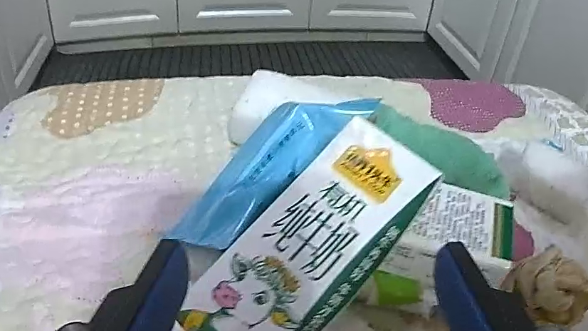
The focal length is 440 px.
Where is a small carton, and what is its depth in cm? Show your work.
Position in the image: (302, 260)
Endpoints: (267, 209), (355, 294)
Span in the image = sqrt((355 - 267)^2 + (294 - 209)^2) = 122 px
Real span ≈ 4.8 cm
Distance from the camera = focal length * real span / span in the image = 440 * 4.8 / 122 = 17.3 cm
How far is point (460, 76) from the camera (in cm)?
147.7
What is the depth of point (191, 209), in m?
0.248
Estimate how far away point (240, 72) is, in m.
1.360
